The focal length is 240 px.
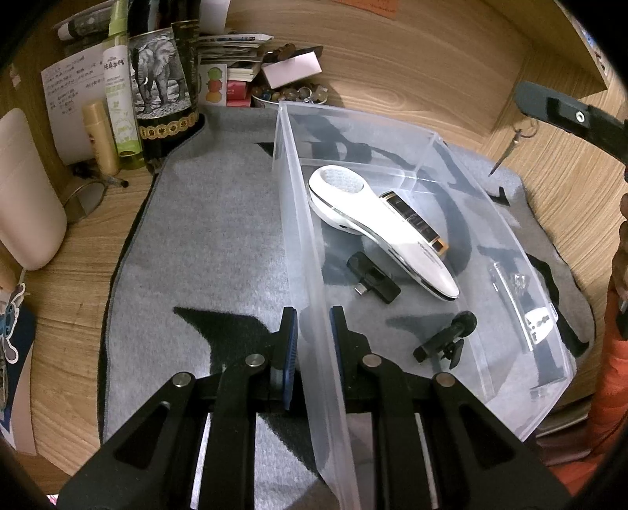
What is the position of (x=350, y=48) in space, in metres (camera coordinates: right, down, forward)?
(0.058, -0.323, 0.275)

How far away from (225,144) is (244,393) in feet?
0.818

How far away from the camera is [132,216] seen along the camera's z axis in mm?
181

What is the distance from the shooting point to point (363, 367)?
0.072 metres

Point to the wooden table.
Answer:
(67, 314)

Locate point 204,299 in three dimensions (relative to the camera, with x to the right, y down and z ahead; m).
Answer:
(-0.071, 0.030, 0.142)

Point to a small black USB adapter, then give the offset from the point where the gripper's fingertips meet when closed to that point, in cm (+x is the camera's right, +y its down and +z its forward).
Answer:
[373, 277], offset (4.3, -1.8, 3.8)

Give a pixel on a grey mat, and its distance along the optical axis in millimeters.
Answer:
[204, 243], 167 millimeters

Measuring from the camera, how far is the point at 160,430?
0.151 feet

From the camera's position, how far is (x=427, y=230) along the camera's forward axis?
0.204 metres

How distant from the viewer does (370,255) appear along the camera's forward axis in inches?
7.40

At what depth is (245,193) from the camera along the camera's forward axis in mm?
203

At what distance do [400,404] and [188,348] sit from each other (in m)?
0.121

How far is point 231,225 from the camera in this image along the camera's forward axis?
0.593 feet

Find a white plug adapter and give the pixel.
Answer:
(540, 320)

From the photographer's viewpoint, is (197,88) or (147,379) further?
(197,88)

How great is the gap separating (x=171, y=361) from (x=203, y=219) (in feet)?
0.367

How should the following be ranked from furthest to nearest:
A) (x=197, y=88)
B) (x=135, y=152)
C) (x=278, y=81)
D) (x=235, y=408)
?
(x=278, y=81), (x=135, y=152), (x=197, y=88), (x=235, y=408)

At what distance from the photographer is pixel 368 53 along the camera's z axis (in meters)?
0.281

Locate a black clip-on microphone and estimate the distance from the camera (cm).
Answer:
(448, 339), 13.9 cm

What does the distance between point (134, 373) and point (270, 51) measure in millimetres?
352

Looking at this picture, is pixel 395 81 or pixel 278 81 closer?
pixel 278 81

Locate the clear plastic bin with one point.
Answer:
[302,220]
